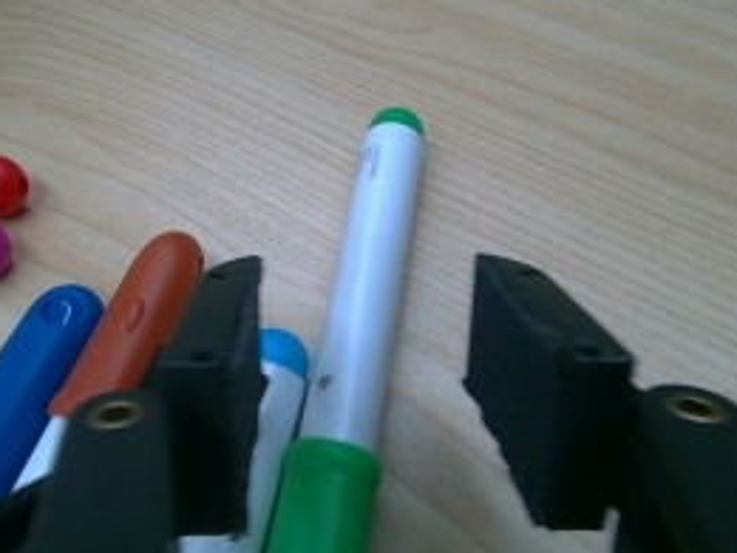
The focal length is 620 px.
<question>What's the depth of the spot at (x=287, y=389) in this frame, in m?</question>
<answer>~0.12 m</answer>
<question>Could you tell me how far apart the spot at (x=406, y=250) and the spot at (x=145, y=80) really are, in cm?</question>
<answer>~10 cm</answer>
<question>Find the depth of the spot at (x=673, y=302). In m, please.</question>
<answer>~0.14 m</answer>
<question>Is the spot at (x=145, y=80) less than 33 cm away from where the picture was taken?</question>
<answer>Yes</answer>
